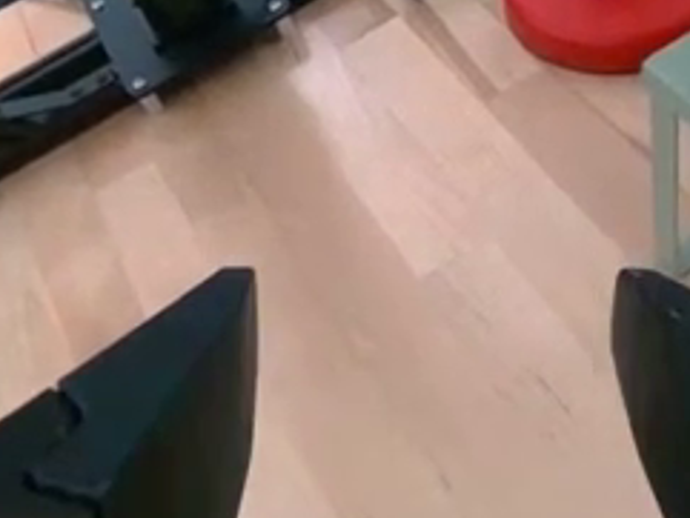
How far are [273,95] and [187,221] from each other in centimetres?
10.6

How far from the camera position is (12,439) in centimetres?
6.8

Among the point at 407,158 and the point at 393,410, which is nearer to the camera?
the point at 393,410

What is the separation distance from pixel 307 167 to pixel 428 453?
0.199 meters

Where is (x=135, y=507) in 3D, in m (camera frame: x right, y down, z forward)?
(-0.014, 0.017, 0.067)

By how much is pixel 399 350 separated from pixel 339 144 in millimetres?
150

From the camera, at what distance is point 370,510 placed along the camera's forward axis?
44.6cm

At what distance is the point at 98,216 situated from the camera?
1.957 feet

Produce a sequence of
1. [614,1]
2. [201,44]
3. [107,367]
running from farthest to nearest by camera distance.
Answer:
[201,44] > [614,1] > [107,367]

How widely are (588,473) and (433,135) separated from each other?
22.0 cm

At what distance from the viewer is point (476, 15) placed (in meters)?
0.601

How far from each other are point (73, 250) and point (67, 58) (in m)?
0.162

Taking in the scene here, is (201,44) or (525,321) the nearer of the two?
(525,321)

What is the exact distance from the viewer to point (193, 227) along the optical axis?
57.0 centimetres

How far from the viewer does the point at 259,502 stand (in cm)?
46.3

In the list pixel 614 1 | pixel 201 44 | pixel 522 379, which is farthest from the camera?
pixel 201 44

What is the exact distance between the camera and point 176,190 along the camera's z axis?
1.938 ft

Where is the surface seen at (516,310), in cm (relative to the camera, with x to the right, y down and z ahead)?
(8.8, 2.5, 48.0)

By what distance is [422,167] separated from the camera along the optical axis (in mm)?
545

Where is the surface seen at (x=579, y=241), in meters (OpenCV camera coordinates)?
(0.124, -0.010, 0.490)

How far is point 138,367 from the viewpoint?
80mm

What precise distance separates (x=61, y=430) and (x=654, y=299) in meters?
0.059

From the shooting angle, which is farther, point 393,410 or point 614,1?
point 614,1
